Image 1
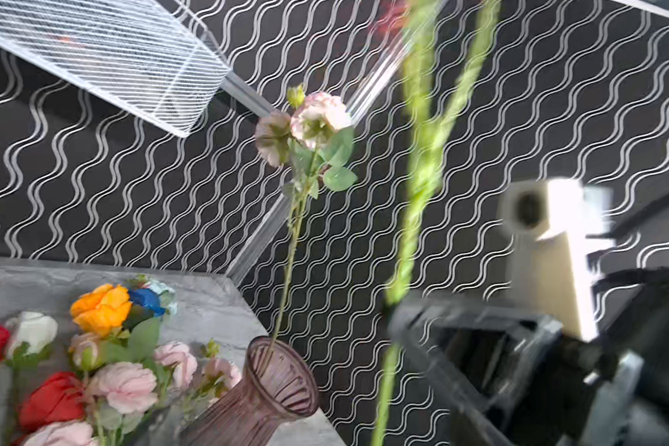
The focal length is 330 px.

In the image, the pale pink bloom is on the left.
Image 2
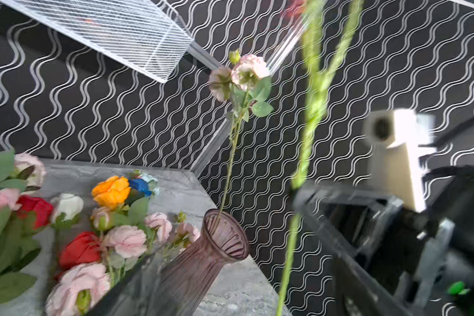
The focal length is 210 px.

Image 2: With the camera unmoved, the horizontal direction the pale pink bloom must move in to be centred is right.
